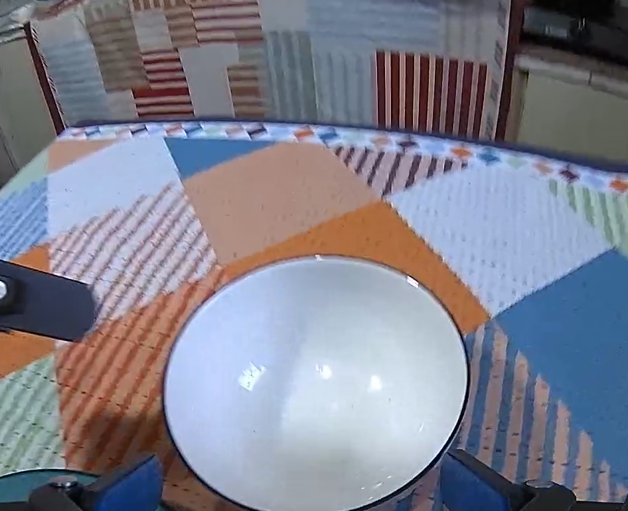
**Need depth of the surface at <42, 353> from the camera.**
Maybe 27.6 cm.

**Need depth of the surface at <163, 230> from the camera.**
Maybe 35.0 cm.

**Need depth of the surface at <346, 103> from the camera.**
Maybe 116.1 cm.

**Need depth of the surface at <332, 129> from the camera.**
Maybe 43.0 cm.

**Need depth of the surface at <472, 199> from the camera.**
Maybe 34.1 cm.

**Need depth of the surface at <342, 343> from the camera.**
Maybe 21.7 cm.

